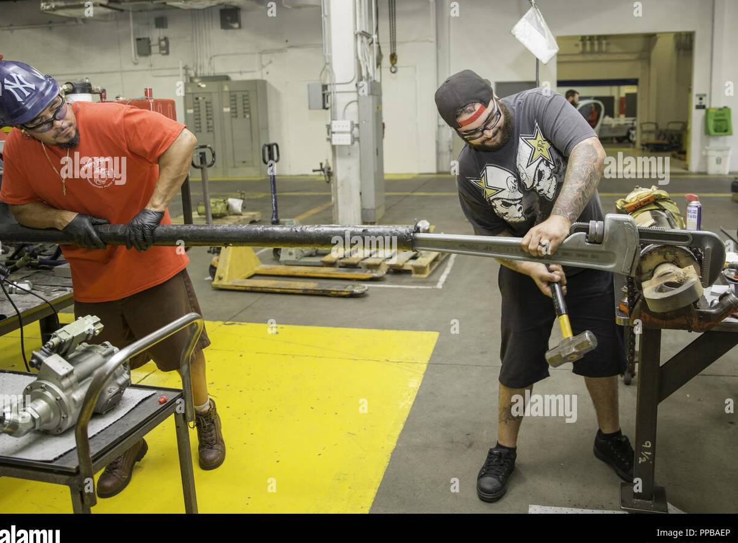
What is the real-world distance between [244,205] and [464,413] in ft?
23.5

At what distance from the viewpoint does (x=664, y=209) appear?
2.83 meters

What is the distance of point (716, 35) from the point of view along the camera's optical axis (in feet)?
38.8

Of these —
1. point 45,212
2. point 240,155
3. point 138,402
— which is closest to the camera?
point 138,402

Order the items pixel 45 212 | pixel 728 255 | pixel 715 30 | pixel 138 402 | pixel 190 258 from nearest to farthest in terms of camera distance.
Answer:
pixel 138 402
pixel 45 212
pixel 728 255
pixel 190 258
pixel 715 30

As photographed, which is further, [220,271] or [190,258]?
[190,258]

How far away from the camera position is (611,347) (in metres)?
2.51

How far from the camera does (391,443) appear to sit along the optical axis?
309 centimetres

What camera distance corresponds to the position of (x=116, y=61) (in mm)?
14806

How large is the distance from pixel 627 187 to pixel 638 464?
31.7ft

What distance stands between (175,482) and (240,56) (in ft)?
42.2

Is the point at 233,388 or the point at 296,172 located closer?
the point at 233,388

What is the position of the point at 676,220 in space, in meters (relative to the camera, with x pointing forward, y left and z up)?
(2.89, -1.40, 0.23)

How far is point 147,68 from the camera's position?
48.0ft

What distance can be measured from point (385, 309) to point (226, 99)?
1003 centimetres

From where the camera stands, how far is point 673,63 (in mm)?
17186

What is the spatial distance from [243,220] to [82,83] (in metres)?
4.57

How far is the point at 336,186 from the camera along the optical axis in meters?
7.94

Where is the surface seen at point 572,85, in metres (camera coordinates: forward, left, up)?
(20.14, -6.43, 5.89)

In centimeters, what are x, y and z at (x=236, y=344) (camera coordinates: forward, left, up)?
(445, 93, -51)

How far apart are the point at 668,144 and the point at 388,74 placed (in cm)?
758

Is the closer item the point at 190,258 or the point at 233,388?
the point at 233,388

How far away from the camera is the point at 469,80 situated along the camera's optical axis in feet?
7.32
